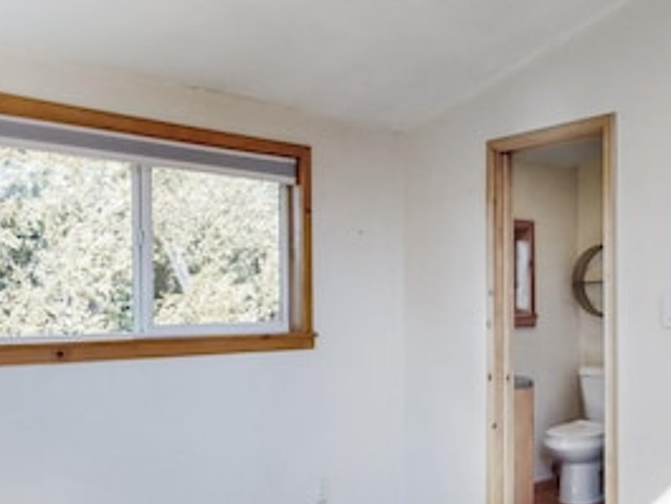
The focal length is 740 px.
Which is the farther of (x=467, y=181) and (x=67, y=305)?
(x=467, y=181)

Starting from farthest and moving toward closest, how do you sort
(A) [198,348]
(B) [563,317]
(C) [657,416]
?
(B) [563,317] → (A) [198,348] → (C) [657,416]

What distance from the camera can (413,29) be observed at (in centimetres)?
302

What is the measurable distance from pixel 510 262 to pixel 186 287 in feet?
4.93

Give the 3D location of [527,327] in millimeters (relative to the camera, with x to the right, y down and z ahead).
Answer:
(1300, 514, 4798)

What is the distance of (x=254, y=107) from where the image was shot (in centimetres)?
350

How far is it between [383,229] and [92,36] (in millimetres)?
1684

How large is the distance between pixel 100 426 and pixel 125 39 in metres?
1.50

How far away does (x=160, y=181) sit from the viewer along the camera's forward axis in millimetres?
3262

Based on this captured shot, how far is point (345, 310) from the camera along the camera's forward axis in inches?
147

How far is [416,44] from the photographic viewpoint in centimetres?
313

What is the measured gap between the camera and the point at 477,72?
3383 mm

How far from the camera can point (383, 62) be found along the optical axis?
3259 mm

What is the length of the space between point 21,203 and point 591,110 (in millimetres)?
2286

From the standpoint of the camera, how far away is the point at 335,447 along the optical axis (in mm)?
3660

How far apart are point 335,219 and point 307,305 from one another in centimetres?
47

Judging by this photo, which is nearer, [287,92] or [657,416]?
[657,416]

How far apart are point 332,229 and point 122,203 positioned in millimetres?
1031

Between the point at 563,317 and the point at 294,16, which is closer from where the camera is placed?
the point at 294,16

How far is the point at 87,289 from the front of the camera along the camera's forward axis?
10.0 ft

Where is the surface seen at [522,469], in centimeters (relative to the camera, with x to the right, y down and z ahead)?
(102, 118, 382)

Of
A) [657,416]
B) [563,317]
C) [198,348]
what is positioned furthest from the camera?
[563,317]

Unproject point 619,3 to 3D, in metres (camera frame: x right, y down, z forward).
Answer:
(1.14, -0.98, 2.91)
